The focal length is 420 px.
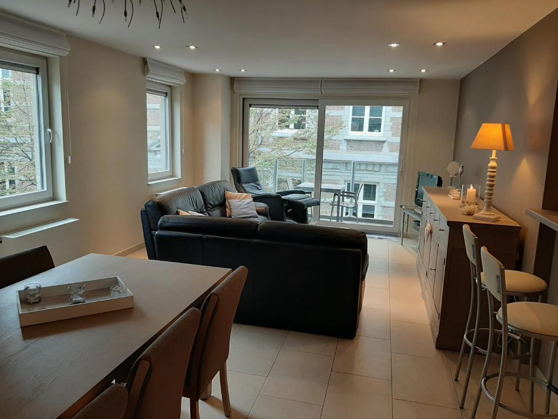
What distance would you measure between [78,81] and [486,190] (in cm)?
375

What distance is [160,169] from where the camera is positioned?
19.9 feet

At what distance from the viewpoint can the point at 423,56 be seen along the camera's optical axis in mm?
4383

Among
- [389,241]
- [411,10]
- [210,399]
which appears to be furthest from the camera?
[389,241]

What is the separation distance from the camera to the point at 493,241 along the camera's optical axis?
2789mm

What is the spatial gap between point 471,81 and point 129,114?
4112 millimetres

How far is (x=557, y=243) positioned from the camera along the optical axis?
2.51 m

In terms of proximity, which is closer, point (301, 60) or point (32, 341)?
point (32, 341)

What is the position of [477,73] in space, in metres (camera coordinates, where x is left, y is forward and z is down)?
(-2.26, 4.82, -1.54)

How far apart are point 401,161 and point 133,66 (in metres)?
3.94

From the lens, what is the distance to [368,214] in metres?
6.77

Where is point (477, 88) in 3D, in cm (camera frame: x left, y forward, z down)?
(-225, 481, -137)

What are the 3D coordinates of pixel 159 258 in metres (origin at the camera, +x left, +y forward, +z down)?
(0.94, 3.33, 0.39)

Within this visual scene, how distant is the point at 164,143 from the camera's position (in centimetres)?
612

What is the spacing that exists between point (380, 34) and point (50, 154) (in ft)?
10.4

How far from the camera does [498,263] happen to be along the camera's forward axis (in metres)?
1.80

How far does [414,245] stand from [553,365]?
377 cm

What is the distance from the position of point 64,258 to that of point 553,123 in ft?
13.1

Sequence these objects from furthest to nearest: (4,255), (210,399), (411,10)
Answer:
(4,255)
(411,10)
(210,399)

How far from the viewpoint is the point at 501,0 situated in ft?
8.38

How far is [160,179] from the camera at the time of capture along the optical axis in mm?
5961

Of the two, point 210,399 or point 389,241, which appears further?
point 389,241

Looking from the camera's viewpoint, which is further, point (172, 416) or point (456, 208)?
point (456, 208)
